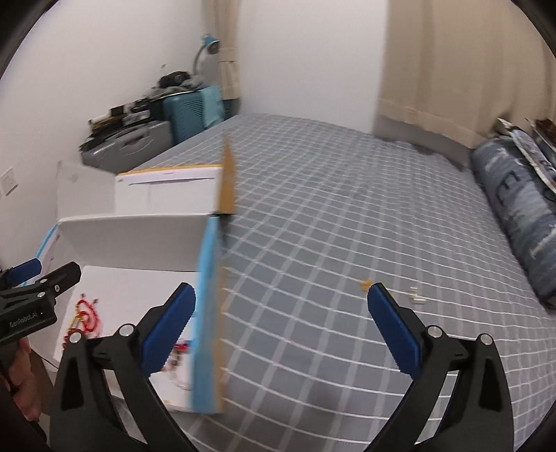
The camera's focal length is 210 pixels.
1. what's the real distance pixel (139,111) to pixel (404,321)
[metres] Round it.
approximately 1.20 meters
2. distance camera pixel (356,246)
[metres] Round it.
approximately 0.42 meters
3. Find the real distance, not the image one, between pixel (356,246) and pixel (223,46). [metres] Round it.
approximately 1.27 meters
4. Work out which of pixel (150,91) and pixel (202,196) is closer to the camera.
pixel (202,196)
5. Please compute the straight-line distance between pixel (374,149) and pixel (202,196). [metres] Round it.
approximately 0.78 meters
